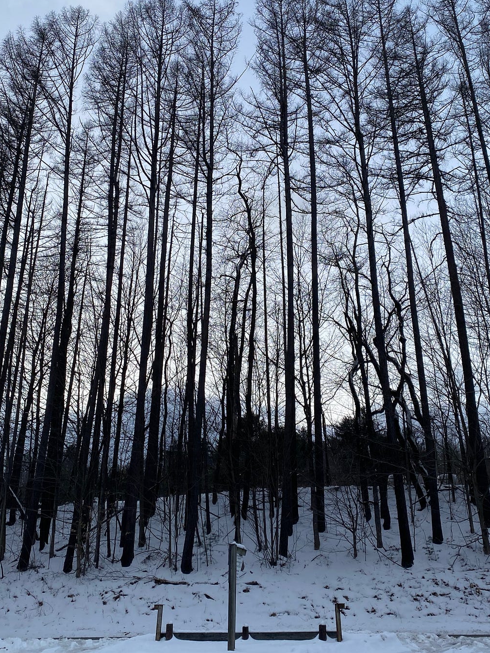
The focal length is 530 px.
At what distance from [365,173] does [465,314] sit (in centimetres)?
663

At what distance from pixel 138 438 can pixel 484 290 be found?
41.8 feet

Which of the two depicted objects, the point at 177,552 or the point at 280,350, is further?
the point at 280,350

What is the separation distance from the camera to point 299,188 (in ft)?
55.4

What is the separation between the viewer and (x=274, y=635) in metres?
9.49

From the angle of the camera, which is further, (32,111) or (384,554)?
(32,111)

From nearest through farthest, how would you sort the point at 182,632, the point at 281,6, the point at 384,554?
the point at 182,632 < the point at 384,554 < the point at 281,6

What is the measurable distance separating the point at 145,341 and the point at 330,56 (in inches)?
441

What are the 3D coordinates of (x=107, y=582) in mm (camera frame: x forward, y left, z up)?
(14053, 3428, -6369)

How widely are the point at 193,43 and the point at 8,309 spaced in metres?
10.8

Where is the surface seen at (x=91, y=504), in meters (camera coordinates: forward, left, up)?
(15.86, 4.36, -5.04)

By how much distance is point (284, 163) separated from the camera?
16851 mm

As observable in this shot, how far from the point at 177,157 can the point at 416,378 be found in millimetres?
10964

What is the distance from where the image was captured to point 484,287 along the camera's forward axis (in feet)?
59.3

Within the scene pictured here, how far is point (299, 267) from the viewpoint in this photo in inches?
827

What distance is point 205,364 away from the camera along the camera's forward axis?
1442cm

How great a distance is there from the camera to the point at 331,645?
29.3ft

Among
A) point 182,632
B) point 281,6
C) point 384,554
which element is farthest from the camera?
point 281,6

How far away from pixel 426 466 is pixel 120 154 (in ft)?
45.8

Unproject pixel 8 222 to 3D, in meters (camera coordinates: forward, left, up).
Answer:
(18.07, 8.04, 3.57)

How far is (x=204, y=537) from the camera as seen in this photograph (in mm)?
16852

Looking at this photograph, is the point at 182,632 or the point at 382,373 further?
the point at 382,373

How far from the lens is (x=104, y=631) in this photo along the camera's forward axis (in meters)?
11.8
